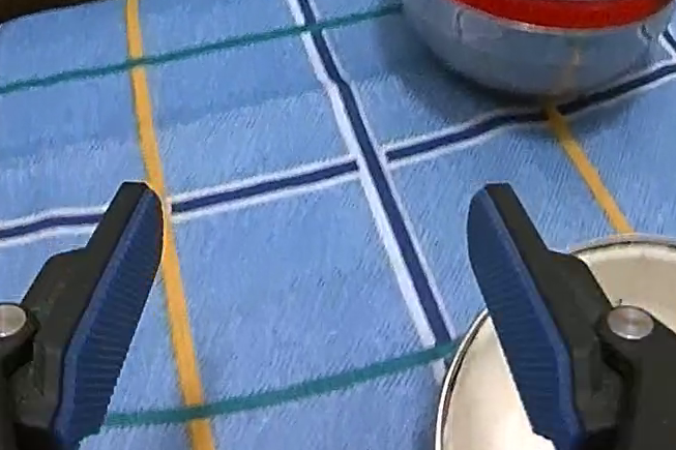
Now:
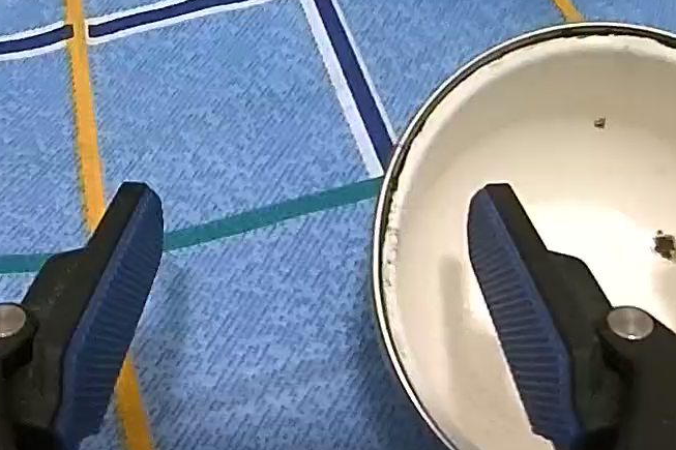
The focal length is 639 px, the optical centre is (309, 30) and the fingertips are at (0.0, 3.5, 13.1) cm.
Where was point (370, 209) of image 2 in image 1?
[425, 374]
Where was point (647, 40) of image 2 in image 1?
[660, 248]
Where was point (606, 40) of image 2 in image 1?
[625, 250]
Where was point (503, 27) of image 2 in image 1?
[541, 210]
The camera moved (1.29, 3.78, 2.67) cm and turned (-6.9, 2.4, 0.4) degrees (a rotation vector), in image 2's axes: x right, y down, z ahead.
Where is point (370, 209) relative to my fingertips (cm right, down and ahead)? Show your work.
Same point in image 1: (425, 374)
Lens distortion: too large to triangulate
Depth ~ 16.1 cm
Right of the camera = (x - centre x) * depth / focal length = (370 - 309) * 16.1 / 639 = 1.5 cm
Down from the camera = (y - centre y) * depth / focal length = (209 - 30) * 16.1 / 639 = 4.5 cm
Offset = (right, down, depth) - fingertips = (1.5, 4.5, 16.1) - (0.0, 3.5, 13.1) = (1.5, 1.0, 3.0) cm
If I closed now, would that point be between the fingertips? no
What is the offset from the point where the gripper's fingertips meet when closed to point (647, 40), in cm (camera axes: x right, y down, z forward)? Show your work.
Same point in image 1: (660, 248)
Lens distortion: too large to triangulate
Depth ~ 13.1 cm
Right of the camera ~ 7.7 cm
Down from the camera ~ 0.2 cm
Offset = (right, down, depth) - fingertips = (7.7, 0.2, 13.1) - (0.0, 3.5, 13.1) = (7.7, -3.3, 0.0) cm
If I closed now, would that point be between the fingertips? no
